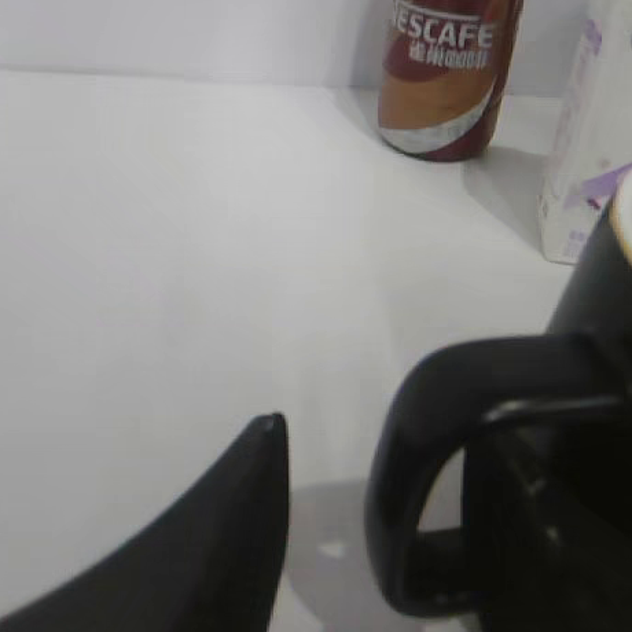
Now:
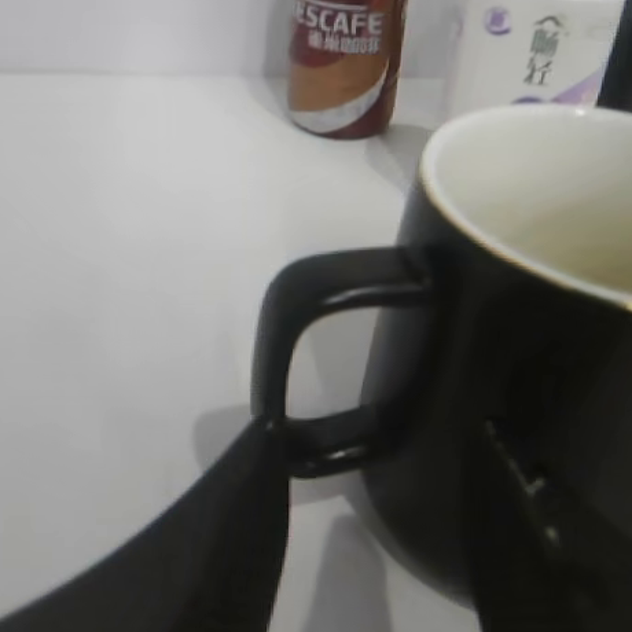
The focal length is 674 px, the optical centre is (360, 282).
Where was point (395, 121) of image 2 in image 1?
[493, 143]
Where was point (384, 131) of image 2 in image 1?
[481, 154]
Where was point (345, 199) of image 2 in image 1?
[441, 231]
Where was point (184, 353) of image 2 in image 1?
[264, 411]
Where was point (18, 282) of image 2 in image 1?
[83, 310]
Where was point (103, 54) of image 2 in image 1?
[185, 58]
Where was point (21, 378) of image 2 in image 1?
[80, 430]
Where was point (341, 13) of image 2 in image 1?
[449, 23]
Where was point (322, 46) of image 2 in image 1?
[424, 58]
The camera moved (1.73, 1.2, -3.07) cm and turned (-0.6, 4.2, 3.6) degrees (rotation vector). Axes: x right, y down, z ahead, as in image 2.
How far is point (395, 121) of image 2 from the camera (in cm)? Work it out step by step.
Match in image 1: (493, 143)
Lens distortion: small
Corrected for the turn = (493, 143) rotated by (0.6, -4.2, -3.6) degrees = (434, 131)
Shift in x = 434 − 395 = 39 px
Pixels from centre = 434 − 360 = 74 px
Depth = (focal length × move right − pixels from centre × move ahead) ÷ shift = (674 × 1.73 − 74 × (-3.07)) ÷ 39 = (1166.02 − (-227.18)) ÷ 39 = 1393.2 ÷ 39 = 35.7 cm
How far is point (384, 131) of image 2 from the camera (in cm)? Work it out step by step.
Match in image 1: (481, 154)
Lens distortion: small
Corrected for the turn = (481, 154) rotated by (0.6, -4.2, -3.6) degrees = (422, 142)
Shift in x = 422 − 384 = 38 px
Pixels from centre = 422 − 360 = 62 px
Depth = (focal length × move right − pixels from centre × move ahead) ÷ shift = (674 × 1.73 − 62 × (-3.07)) ÷ 38 = (1166.02 − (-190.34)) ÷ 38 = 1356.36 ÷ 38 = 35.7 cm
